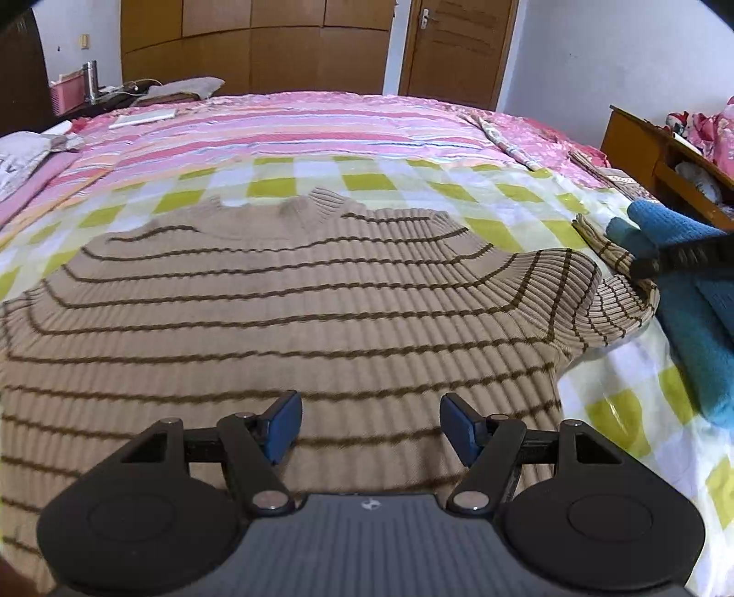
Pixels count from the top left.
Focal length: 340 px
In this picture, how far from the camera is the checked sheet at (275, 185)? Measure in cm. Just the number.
36.1

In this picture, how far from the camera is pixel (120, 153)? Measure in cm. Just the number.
51.7

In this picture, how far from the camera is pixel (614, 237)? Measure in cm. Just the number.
37.5

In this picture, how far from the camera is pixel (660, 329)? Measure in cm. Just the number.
26.0

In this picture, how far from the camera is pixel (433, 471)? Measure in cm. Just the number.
15.4

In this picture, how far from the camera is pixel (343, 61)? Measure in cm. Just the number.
163.9

